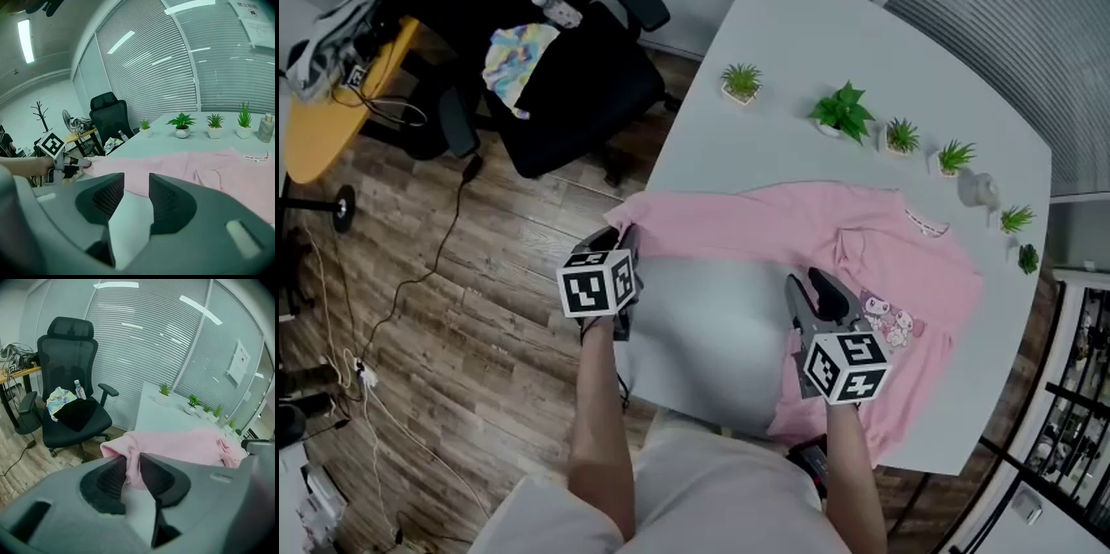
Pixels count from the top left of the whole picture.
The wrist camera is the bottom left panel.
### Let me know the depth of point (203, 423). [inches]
It's roughly 14.8 in from the lens.

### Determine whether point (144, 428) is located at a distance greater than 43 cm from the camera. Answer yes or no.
No

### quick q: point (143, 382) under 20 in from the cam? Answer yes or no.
No

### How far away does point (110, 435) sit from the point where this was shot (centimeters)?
About 95.8 cm.

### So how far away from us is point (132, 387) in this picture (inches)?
The camera is 32.1 in from point (132, 387).

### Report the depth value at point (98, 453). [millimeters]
I'd estimate 756 mm.

